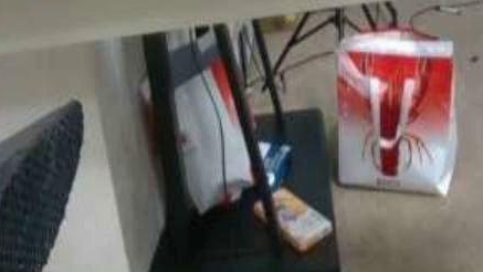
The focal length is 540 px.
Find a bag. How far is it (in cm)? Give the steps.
Location: (396, 72)
Opposite edges: (338, 112), (453, 112)
Size in the image = 453 - 338 = 115 px
Physical size ≈ 28.6 cm
Distance = focal length · physical size / size in the image = 540 · 28.6 / 115 = 134.3 cm
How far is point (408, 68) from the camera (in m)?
1.34
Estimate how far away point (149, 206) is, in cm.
117.0
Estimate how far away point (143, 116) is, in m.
1.17
